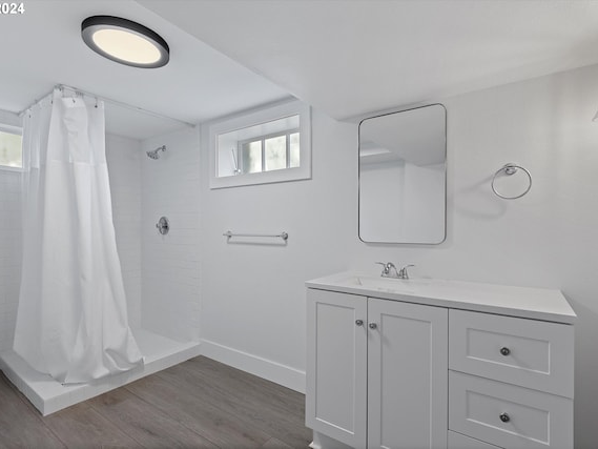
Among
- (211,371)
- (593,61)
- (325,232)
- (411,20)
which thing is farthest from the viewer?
(211,371)

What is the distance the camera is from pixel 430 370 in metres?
1.39

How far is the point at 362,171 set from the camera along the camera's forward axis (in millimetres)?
2134

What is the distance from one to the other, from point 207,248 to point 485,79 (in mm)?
2609

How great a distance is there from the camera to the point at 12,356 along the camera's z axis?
2.86m

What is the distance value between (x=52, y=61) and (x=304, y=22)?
1.75m

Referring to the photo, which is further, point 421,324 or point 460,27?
point 421,324

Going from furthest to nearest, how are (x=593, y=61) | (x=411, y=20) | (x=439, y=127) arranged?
(x=439, y=127)
(x=593, y=61)
(x=411, y=20)

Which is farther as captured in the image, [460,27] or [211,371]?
[211,371]

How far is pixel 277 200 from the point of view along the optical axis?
2602 millimetres

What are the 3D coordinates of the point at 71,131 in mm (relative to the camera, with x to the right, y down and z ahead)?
(-1657, -678, 2412)

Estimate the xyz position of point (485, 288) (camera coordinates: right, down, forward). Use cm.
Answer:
(99, 34, 164)

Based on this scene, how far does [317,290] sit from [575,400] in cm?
133

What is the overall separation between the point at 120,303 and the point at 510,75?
3.01 meters

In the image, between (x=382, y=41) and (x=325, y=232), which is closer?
(x=382, y=41)

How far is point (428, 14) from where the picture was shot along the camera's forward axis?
1.12 m

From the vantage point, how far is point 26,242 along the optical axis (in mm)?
2554

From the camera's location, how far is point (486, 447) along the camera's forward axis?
1247 mm

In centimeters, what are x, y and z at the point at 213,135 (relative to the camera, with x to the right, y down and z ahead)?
(-81, -86, 310)

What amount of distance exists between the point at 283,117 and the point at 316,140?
412 mm

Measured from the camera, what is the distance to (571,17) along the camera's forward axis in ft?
3.58

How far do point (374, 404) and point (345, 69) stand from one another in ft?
5.37

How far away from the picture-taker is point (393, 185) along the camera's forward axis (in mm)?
2003
